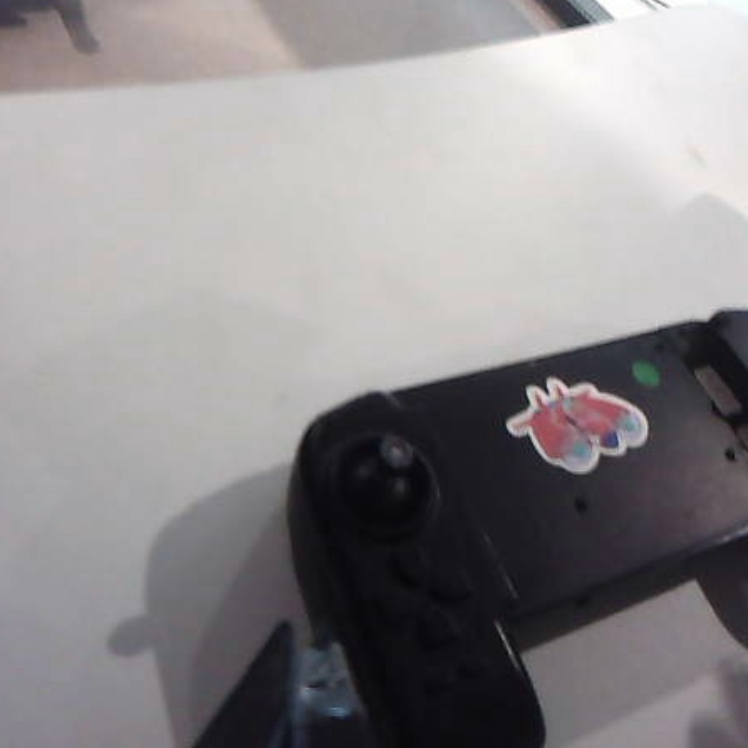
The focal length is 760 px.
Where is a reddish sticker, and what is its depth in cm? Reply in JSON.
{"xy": [577, 425], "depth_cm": 25.6}
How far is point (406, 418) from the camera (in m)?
0.233
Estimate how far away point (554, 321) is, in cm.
32.3
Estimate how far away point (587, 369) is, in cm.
27.3
